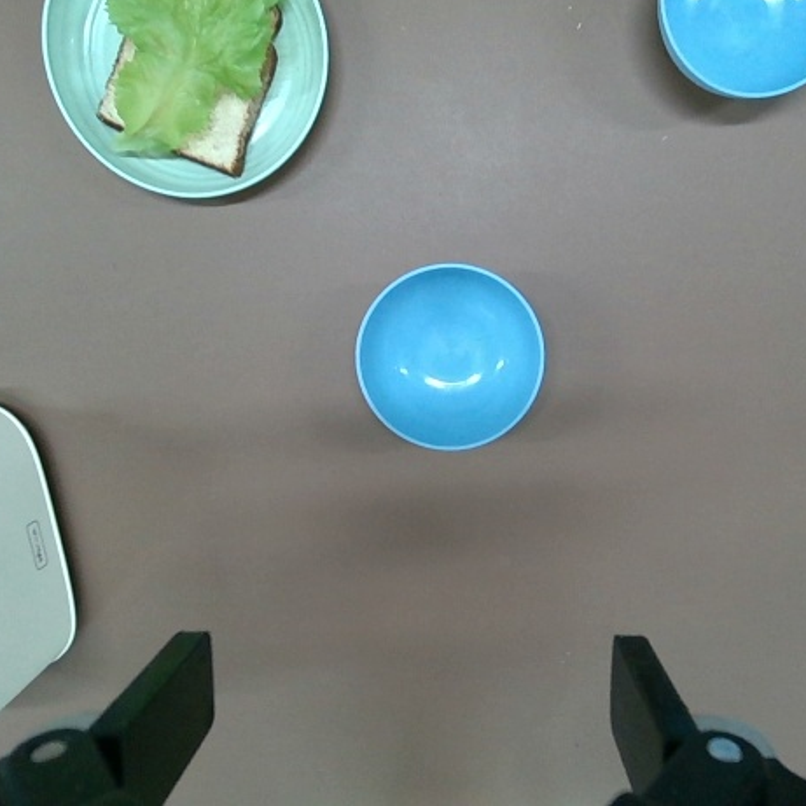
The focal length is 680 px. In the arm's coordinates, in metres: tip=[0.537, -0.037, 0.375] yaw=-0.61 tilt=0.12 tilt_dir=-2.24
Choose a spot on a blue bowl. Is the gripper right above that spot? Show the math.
Blue bowl: pixel (450, 350)
Spot straight below the gripper: (448, 374)
Offset right in the image: about 0.002 m
Offset up in the image: about 0.018 m
Image right, in the arm's axes = (cos(yaw), sin(yaw)) = (cos(-0.61), sin(-0.61)) = (0.820, -0.573)
Image up, in the arm's axes = (-sin(yaw), cos(yaw)) = (0.573, 0.820)
Move = offset right * image right + offset up * image up = 0.002 * (0.820, -0.573) + 0.018 * (0.573, 0.820) = (0.012, 0.014) m
Goal = tip + move = (0.537, -0.037) + (0.012, 0.014) = (0.549, -0.023) m
Length of the move = sqrt(0.012^2 + 0.014^2) = 0.018 m
Lined up (within 0.02 m)? 0.018 < 0.02, so yes
